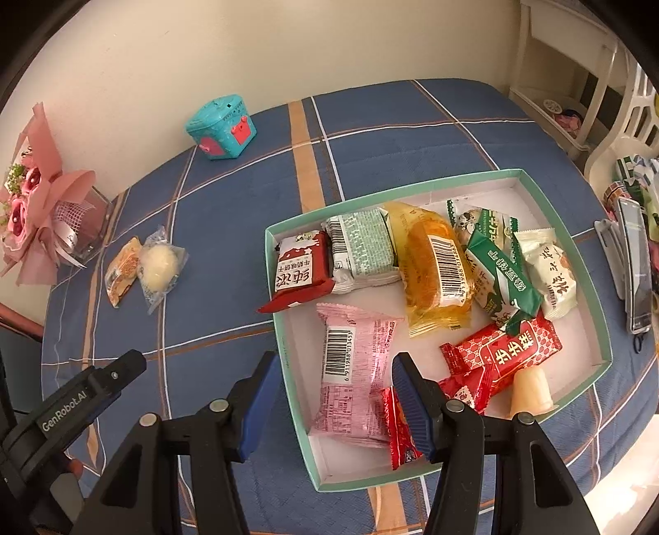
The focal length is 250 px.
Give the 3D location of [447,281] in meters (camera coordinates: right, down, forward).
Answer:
(0.073, -0.006, 0.151)

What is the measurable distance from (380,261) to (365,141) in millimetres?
188

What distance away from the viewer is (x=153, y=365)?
23.0 centimetres

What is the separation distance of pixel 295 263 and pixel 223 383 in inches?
5.20

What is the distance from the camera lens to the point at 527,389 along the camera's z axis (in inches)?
5.36

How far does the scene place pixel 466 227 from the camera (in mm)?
195

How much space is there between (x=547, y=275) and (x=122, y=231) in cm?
60.4

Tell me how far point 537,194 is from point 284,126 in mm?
362

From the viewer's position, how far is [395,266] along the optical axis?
0.643 ft

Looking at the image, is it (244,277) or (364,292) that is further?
(244,277)

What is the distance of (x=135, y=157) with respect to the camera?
34.5 cm

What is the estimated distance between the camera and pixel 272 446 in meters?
0.182

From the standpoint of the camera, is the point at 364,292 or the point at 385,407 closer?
the point at 385,407

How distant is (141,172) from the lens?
0.380 meters

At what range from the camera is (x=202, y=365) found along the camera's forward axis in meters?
0.220

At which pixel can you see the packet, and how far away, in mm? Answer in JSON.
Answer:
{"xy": [123, 270], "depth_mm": 257}

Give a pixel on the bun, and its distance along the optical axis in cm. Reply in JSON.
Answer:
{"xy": [160, 266], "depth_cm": 22.7}

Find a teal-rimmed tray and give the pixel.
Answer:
[284,350]

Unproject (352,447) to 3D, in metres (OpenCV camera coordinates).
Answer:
(0.015, 0.123, 0.171)

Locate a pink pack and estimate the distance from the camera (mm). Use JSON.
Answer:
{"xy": [354, 370], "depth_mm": 158}

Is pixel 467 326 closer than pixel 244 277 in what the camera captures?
Yes
